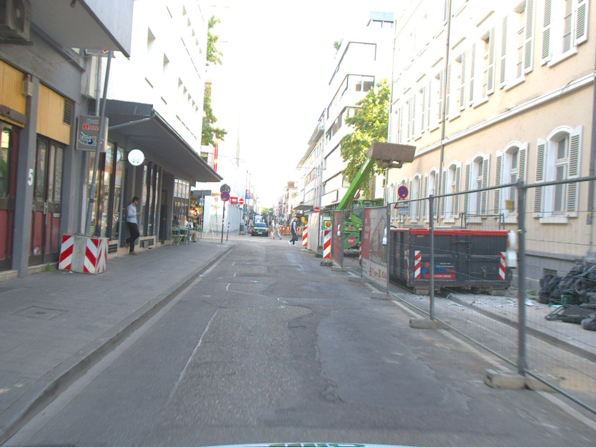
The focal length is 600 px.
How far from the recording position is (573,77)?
48.1 ft

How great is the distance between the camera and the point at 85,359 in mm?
6101

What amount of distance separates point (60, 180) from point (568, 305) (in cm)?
1079

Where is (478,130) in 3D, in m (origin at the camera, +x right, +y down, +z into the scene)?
(6.29, -3.08, 21.08)

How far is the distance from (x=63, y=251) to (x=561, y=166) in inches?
486

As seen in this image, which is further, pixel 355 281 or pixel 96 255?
pixel 355 281

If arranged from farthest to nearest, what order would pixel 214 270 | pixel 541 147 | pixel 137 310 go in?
pixel 214 270 → pixel 541 147 → pixel 137 310

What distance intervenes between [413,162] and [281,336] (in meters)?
23.5

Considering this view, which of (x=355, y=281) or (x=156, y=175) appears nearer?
(x=355, y=281)

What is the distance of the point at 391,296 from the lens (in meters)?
13.1

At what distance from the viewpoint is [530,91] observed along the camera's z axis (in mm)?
17064

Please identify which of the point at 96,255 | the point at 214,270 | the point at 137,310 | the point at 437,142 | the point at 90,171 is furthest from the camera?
the point at 437,142

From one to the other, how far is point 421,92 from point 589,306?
66.7 feet

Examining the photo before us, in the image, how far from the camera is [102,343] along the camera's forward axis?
6902 millimetres

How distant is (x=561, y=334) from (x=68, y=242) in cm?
979

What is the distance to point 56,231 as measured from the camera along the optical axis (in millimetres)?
13108

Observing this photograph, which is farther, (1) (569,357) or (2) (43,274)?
(2) (43,274)

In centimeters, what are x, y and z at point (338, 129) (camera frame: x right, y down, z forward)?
(430, -943, 6356)

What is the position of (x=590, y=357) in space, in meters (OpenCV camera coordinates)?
(4.06, 1.76, 8.45)

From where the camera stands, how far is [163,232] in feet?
89.7

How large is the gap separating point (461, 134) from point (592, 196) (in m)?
9.60

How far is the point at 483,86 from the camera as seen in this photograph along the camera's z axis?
2138cm

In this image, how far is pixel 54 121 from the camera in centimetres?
1233
